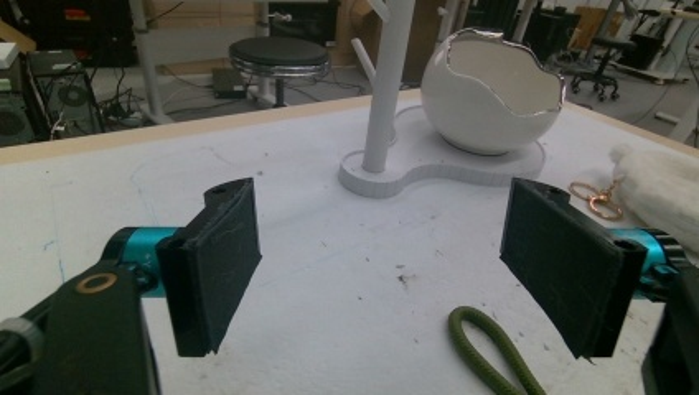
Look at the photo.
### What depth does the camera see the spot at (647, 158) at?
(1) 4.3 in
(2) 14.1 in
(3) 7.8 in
2

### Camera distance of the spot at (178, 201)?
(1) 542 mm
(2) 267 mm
2

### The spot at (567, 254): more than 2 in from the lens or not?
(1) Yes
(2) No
1

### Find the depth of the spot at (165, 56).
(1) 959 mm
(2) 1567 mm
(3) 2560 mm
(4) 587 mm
2

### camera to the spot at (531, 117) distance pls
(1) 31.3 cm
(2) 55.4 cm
1

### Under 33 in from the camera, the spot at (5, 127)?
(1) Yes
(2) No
2

